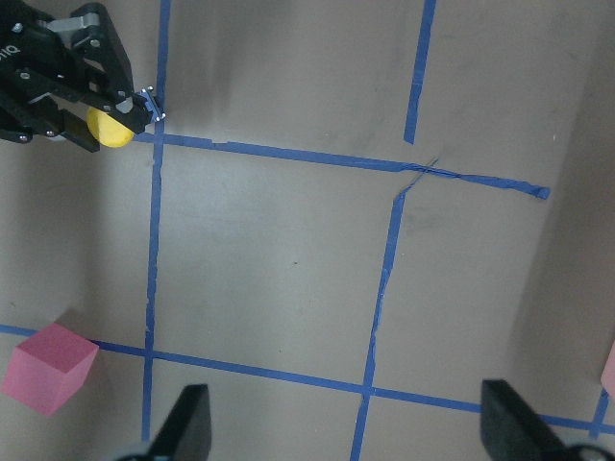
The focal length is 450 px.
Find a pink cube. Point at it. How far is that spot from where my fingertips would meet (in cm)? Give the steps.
Where the fingertips would meet: pixel (342, 392), depth ≈ 16.0 cm
Pink cube: pixel (50, 364), depth ≈ 44.5 cm
Forward = object depth - fingertip depth = 44.5 - 16.0 = 28.5 cm
Right of the fingertips ≈ -27.1 cm
Down from the fingertips ≈ 7.5 cm
Distance = √(forward² + right² + down²) = √(28.5² + (-27.1)² + 7.5²) = 40.0 cm
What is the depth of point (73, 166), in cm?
46.3
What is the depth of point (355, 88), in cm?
41.5
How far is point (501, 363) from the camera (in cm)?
45.5
